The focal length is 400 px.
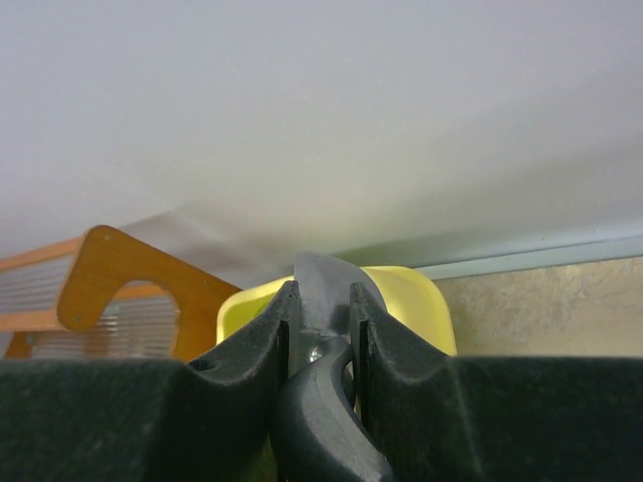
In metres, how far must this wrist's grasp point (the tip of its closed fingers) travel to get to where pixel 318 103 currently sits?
0.182

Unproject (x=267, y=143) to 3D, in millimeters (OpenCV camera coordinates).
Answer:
(-51, -88, 335)

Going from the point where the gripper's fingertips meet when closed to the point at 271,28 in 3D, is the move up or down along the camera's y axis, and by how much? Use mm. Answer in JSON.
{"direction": "up", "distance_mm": 145}

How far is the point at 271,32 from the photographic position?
0.236 meters

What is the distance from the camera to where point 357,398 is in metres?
0.108

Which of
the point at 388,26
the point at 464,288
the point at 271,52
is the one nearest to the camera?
the point at 388,26

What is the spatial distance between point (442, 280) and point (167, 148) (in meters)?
0.355

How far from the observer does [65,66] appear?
279 millimetres

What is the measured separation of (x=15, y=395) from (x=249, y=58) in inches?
10.27

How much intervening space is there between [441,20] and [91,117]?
0.282 m

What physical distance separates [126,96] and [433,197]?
0.281 m

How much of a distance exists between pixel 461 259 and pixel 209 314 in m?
0.330

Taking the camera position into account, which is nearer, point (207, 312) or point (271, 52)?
point (271, 52)

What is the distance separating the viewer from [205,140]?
0.340 m

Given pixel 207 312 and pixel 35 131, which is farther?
pixel 207 312

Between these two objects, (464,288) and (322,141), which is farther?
(464,288)

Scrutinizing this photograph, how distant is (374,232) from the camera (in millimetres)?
471

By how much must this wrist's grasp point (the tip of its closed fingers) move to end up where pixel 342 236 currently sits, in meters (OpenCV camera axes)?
(0.018, -0.028, 0.338)

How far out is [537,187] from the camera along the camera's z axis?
35.3 cm

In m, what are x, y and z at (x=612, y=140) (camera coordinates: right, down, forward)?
(0.212, -0.079, 0.290)

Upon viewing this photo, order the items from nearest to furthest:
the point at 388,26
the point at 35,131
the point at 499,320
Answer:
the point at 388,26 → the point at 35,131 → the point at 499,320

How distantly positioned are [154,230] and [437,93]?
1.328 ft

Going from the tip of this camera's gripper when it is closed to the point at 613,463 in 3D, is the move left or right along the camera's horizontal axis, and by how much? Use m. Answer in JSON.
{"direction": "right", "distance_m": 0.023}

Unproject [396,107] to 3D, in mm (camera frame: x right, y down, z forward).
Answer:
(49, -100, 284)

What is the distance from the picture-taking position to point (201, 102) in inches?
11.73

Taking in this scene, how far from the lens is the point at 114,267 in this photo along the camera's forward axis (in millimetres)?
407

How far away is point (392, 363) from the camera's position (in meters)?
0.073
